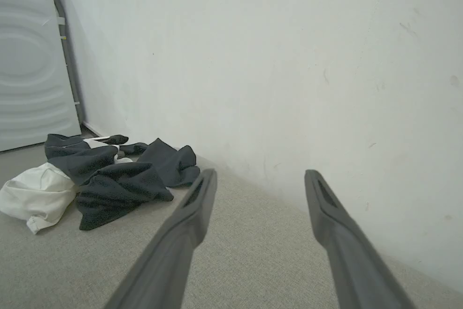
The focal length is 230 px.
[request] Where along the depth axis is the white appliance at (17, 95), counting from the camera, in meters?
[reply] 1.157 m from the camera.
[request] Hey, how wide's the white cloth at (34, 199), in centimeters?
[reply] That'd be about 8.4 cm.
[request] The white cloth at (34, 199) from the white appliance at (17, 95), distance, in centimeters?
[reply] Somewhere around 132.6 cm.
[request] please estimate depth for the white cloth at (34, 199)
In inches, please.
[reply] It's about 12.1 in away.
